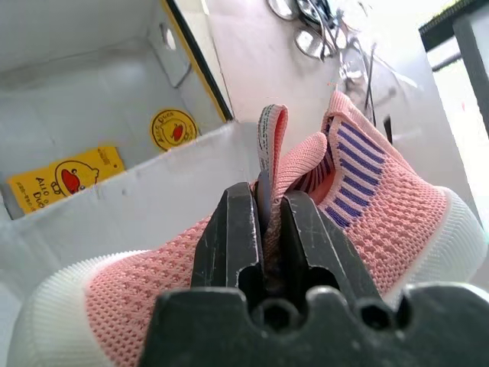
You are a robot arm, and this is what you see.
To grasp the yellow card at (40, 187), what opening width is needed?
2.8 cm.

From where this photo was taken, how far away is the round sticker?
28.6 cm.

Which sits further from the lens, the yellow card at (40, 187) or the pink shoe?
The yellow card.

